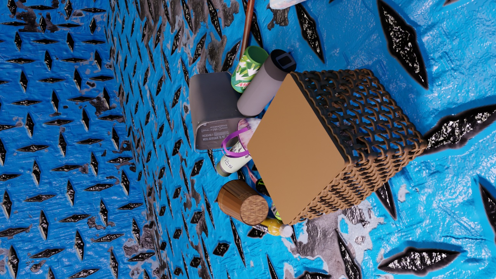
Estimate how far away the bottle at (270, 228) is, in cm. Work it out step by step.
Edge pixels: (252, 226), (292, 233)
True span across the view ~ 13.2 cm
Span in pixels = sqrt((292 - 252)**2 + (233 - 226)**2) = 41 px
Focal length ~ 360 px
Depth = focal length * true span / span in pixels = 360 * 13.2 / 41 = 115.9 cm
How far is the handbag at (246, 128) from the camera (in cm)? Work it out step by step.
Edge pixels: (245, 117), (232, 157)
True span across the view ~ 12.9 cm
Span in pixels = sqrt((245 - 232)**2 + (157 - 117)**2) = 42 px
Depth = focal length * true span / span in pixels = 360 * 12.9 / 42 = 110.6 cm
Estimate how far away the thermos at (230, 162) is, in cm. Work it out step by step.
Edge pixels: (217, 172), (244, 149)
True span across the view ~ 12.5 cm
Span in pixels = sqrt((244 - 217)**2 + (172 - 149)**2) = 35 px
Depth = focal length * true span / span in pixels = 360 * 12.5 / 35 = 128.6 cm
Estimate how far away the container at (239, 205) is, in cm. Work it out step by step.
Edge pixels: (222, 186), (262, 221)
True span across the view ~ 17.9 cm
Span in pixels = sqrt((262 - 222)**2 + (221 - 186)**2) = 53 px
Depth = focal length * true span / span in pixels = 360 * 17.9 / 53 = 121.6 cm
